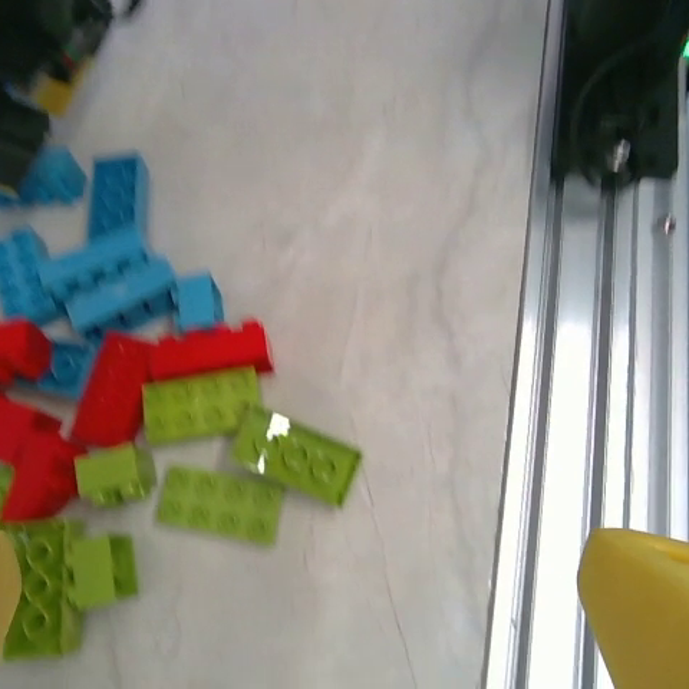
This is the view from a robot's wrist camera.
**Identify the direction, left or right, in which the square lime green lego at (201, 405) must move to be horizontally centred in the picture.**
Right.

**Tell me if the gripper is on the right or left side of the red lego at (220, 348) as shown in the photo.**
Right.

